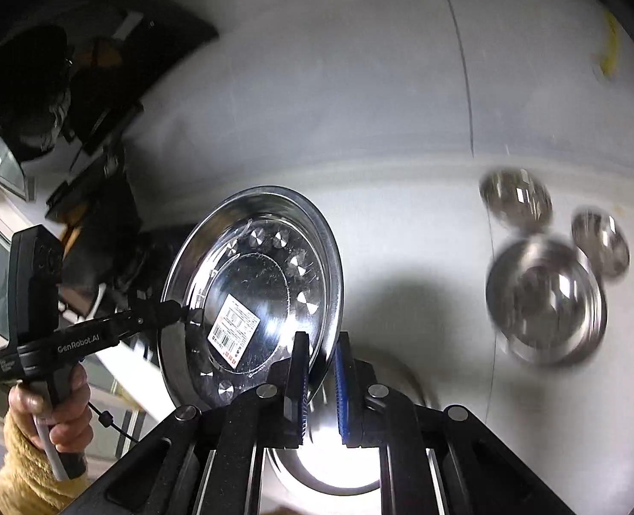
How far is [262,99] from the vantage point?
16.43 inches

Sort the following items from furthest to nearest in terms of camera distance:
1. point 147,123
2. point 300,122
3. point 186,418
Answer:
point 147,123, point 300,122, point 186,418

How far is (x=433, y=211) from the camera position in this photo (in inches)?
15.38

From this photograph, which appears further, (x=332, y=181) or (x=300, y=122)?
(x=332, y=181)

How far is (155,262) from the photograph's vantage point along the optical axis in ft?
2.079

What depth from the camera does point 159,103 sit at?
0.447 m

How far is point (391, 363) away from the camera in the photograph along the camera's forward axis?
287 millimetres

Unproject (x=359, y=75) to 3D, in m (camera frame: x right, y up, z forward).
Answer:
(0.066, 0.286, 0.336)

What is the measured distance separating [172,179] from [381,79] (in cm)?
64.5

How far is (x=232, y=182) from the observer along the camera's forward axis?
63.7 centimetres

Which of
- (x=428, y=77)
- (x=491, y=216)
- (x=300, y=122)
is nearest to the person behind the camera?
(x=428, y=77)

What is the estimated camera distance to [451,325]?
0.284 meters

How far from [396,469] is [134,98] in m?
0.614

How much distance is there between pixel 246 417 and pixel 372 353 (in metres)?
0.268

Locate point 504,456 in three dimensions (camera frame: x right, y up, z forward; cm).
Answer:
(5.0, -5.1, 4.0)

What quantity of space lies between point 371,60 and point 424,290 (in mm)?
346

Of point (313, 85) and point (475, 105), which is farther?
point (313, 85)

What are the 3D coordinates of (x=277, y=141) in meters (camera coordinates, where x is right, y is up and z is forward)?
(-0.080, 0.238, 0.497)

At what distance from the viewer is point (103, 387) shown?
4.320 feet

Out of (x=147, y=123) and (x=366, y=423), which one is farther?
(x=147, y=123)

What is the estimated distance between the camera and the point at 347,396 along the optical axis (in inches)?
2.95

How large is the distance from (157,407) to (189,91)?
0.626m

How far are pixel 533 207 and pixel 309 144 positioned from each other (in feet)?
1.398
